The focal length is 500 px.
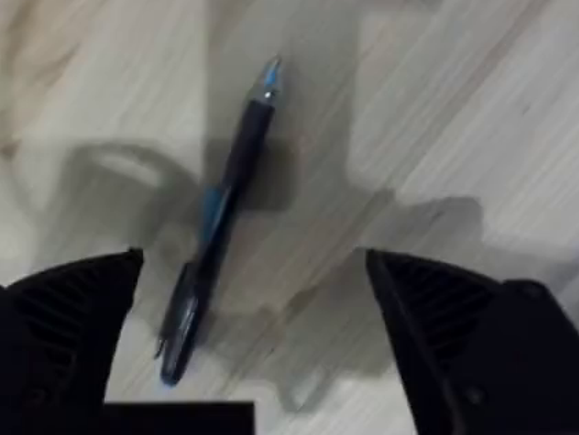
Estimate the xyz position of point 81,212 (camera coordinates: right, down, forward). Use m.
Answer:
(-0.088, -0.002, 0.207)

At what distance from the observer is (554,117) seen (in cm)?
21.5

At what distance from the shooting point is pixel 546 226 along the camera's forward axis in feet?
0.743

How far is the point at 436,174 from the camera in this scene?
8.51 inches

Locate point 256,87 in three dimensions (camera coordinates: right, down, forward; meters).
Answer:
(-0.013, -0.052, 0.200)

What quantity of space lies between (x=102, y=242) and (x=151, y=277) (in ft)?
0.085

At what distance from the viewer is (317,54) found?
19.9 cm

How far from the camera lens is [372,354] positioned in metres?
0.236

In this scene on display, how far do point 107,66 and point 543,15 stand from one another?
172mm

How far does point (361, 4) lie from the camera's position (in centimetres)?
19.6

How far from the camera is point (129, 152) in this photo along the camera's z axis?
20.3 cm

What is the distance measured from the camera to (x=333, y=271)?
8.80 inches

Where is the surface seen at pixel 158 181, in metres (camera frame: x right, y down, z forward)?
(-0.055, -0.015, 0.207)

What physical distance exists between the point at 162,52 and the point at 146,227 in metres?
0.072

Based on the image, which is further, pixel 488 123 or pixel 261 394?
pixel 261 394

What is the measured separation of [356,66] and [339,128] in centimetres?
2.5

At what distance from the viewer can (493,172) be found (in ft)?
0.716

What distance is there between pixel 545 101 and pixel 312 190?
10.0cm

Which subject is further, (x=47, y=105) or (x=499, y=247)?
(x=499, y=247)

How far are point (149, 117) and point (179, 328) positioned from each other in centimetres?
9.1

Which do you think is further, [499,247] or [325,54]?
[499,247]
